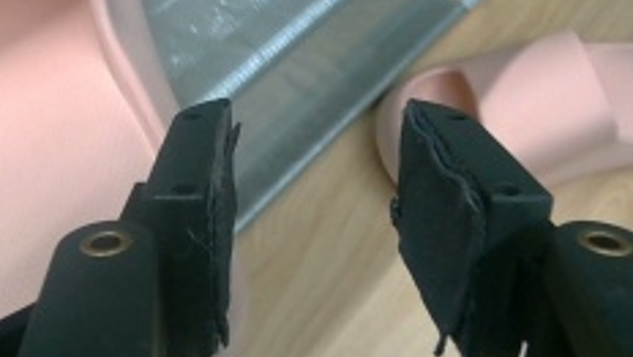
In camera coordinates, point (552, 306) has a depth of 7.8 cm.
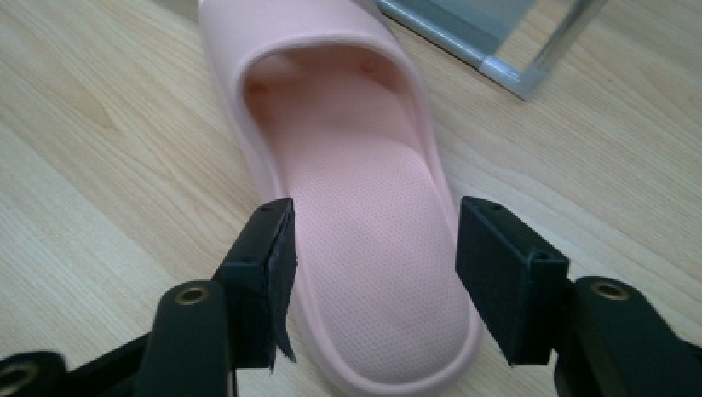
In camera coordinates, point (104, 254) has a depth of 19.6 cm.
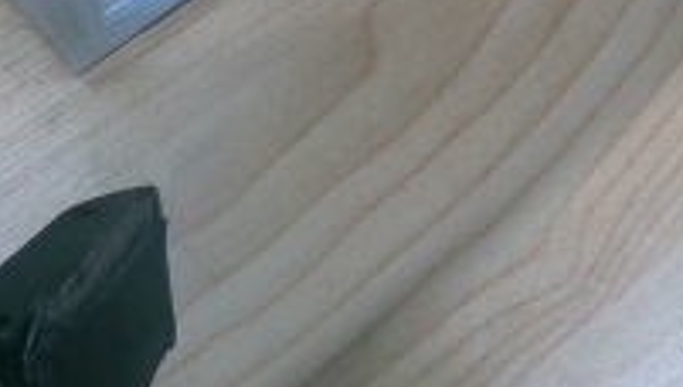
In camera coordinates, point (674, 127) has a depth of 16.7 cm.
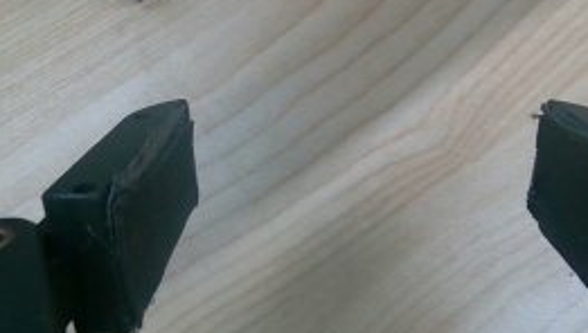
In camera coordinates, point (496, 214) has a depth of 14.2 cm.
